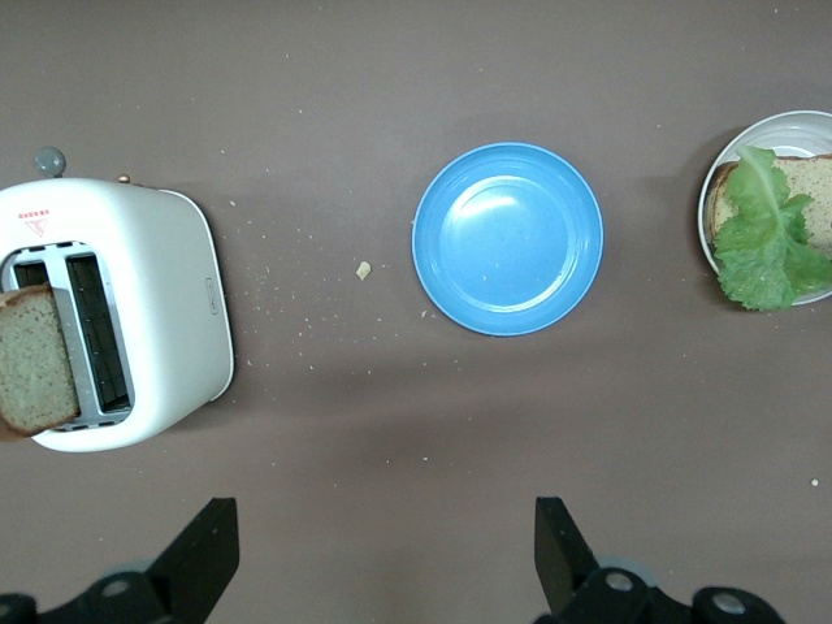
Counting pixel rows from the top of the image, which of the toast slice seen at (39, 399) or the toaster seen at (125, 254) has the higher row index?
=> The toast slice
Reading the photo row by row from the bottom, which of the toast slice seen at (39, 399) or the toaster seen at (125, 254) would you reach first?
=> The toast slice
